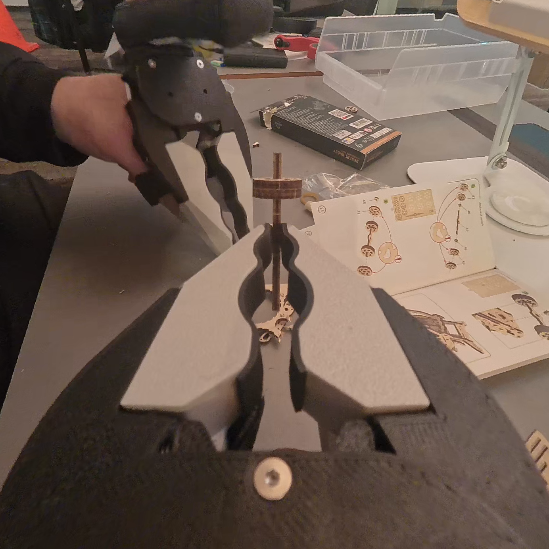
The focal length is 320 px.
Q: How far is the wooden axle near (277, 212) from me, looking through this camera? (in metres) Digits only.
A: 0.140
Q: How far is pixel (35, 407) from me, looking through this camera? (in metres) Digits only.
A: 0.201
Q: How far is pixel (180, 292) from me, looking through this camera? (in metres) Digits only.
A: 0.094
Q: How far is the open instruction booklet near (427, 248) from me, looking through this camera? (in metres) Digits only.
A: 0.271
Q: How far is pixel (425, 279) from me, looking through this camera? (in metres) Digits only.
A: 0.271
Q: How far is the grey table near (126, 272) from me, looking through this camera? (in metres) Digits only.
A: 0.274
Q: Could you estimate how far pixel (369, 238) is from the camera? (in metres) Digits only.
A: 0.259
